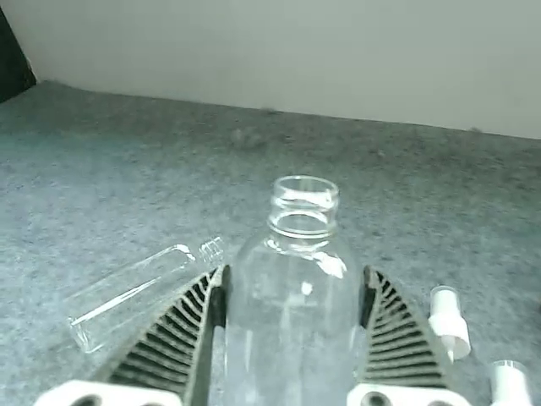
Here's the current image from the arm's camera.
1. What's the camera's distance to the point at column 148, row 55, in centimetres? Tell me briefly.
Somewhere near 53.4 centimetres.
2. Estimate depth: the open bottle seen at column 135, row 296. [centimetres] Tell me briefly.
28.3 centimetres, roughly.
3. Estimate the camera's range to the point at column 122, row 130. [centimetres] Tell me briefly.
49.8 centimetres, roughly.
